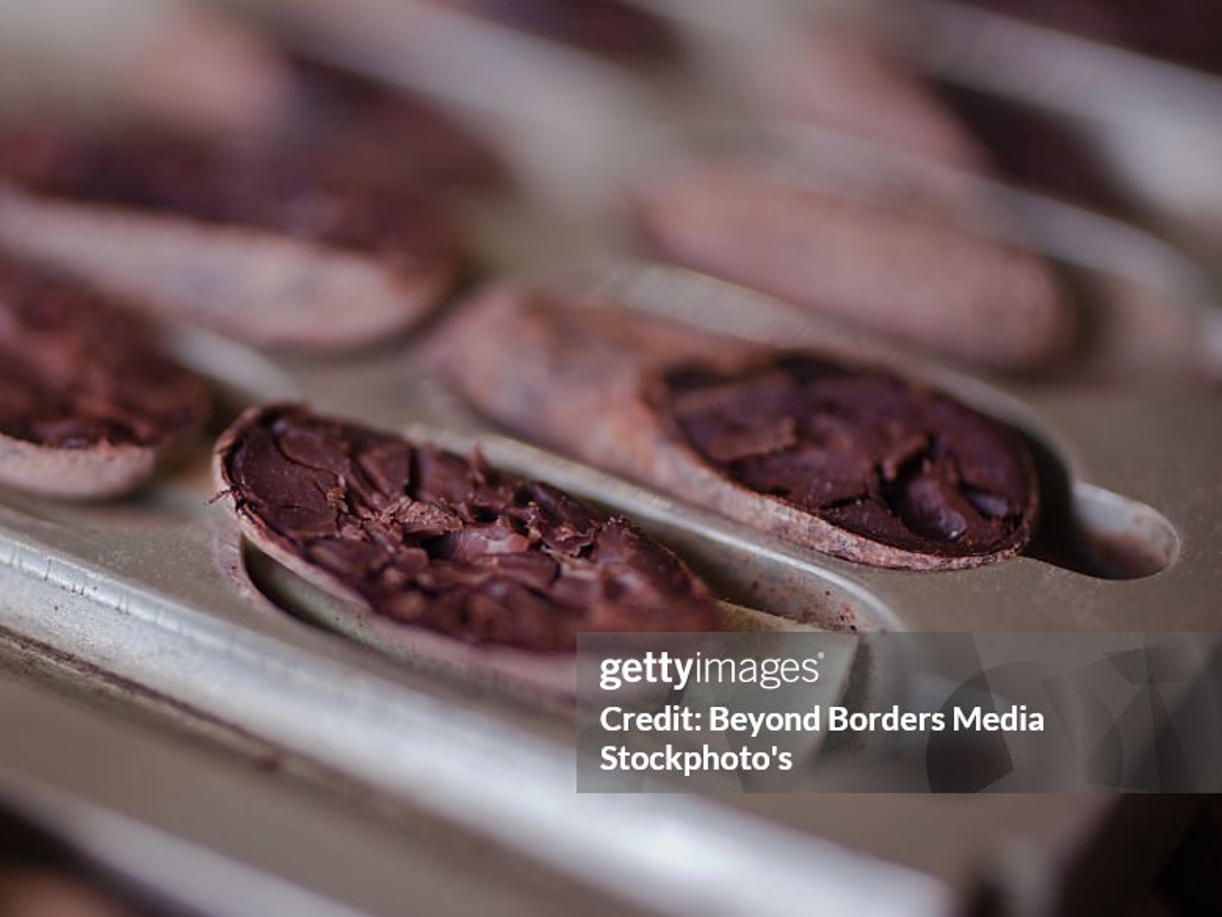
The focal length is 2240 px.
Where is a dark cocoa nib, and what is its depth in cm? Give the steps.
Location: (451, 536)
Edge pixels: (221, 460), (712, 627)
Size in pixels = sqrt((712 - 221)**2 + (627 - 460)**2) = 519 px
Physical size ~ 1.7 cm
Distance from the camera = focal length * physical size / size in pixels = 2240 * 1.7 / 519 = 7.3 cm
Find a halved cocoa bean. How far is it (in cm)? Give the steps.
Location: (749, 427)
Edge pixels: (436, 336), (1033, 519)
Size in pixels = sqrt((1033 - 436)**2 + (519 - 336)**2) = 624 px
Physical size ~ 2.3 cm
Distance from the camera = focal length * physical size / size in pixels = 2240 * 2.3 / 624 = 8.3 cm
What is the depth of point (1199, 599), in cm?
7.6
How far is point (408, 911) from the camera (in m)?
0.06
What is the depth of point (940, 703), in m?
0.07
